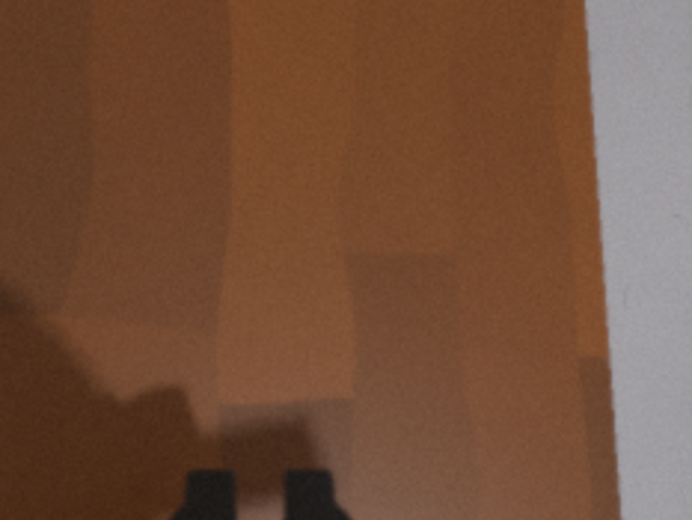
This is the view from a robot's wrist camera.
Farther one, the point at (402, 164) or the point at (34, 274)? -> The point at (402, 164).
For this image, determine the depth of the point at (111, 479). Report lengths in cm. -> About 14.8 cm.
depth of the point at (521, 387)
Report lengths in cm. -> About 17.8 cm.
Quick one: depth of the point at (182, 206), in cm? -> About 15.7 cm.
The point at (182, 206) to the point at (402, 164), how far, in cm? -> About 4.3 cm.
